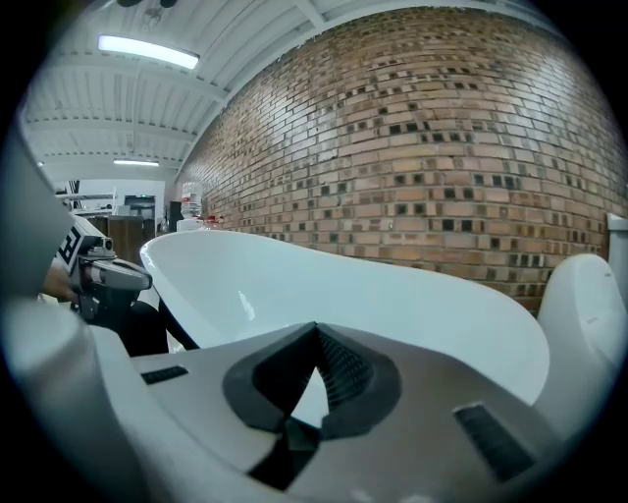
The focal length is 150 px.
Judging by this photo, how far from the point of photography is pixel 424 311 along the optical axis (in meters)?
0.431

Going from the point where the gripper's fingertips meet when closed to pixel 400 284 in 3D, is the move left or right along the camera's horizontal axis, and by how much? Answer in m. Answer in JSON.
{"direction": "right", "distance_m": 0.331}

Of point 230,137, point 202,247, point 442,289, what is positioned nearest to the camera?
point 442,289

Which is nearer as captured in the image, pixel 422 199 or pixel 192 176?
pixel 422 199

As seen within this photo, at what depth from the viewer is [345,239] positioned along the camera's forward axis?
26.79 inches

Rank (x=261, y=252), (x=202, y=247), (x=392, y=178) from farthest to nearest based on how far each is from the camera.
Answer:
(x=261, y=252) > (x=202, y=247) > (x=392, y=178)

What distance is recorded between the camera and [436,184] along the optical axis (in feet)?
1.464

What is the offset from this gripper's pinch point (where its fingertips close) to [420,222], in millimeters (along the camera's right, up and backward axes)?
(419, 159, -393)

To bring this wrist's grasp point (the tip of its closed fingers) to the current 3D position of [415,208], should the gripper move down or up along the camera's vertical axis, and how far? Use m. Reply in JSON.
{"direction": "up", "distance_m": 0.214}

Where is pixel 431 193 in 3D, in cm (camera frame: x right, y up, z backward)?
(44.8, 21.8, -46.1)

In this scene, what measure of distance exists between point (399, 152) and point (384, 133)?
0.401ft

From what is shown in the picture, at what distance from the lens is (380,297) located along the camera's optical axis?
0.543 m

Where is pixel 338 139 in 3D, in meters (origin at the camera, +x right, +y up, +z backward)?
(0.117, 0.550, -0.636)

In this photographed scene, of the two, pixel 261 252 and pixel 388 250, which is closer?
pixel 388 250

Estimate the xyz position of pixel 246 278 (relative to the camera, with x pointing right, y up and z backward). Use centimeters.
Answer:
(-40.4, -17.1, -82.8)

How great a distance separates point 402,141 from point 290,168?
610 mm

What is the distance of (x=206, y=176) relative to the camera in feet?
5.384

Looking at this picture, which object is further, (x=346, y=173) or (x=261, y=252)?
(x=261, y=252)

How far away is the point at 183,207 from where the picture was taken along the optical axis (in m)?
1.395

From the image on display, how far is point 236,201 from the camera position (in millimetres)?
1186

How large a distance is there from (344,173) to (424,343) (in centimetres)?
77.3

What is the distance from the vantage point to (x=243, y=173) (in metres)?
1.100

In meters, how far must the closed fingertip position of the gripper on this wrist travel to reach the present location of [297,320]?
0.701

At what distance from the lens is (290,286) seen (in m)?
0.778

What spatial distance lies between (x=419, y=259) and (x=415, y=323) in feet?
0.801

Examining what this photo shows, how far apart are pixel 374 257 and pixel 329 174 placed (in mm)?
458

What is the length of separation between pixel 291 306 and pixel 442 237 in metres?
0.757
